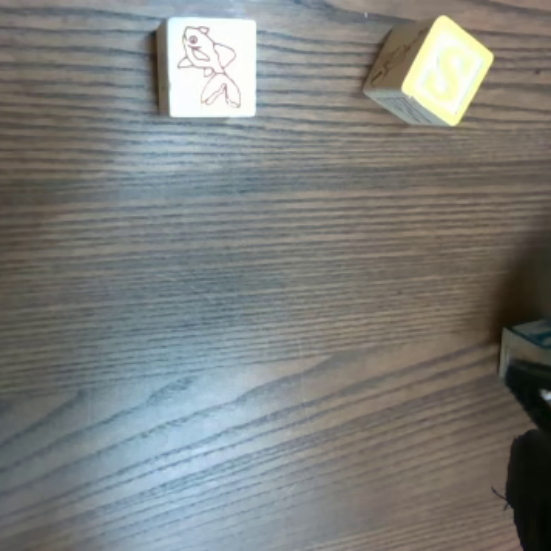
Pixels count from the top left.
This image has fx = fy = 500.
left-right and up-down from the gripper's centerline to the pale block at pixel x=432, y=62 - 69 millimeters to the right, 63 millimeters up
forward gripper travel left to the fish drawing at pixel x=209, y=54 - 105 millimeters
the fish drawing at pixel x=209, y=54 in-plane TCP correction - 11 millimeters to the left, 66 millimeters up
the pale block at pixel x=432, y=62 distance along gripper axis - 127 millimeters
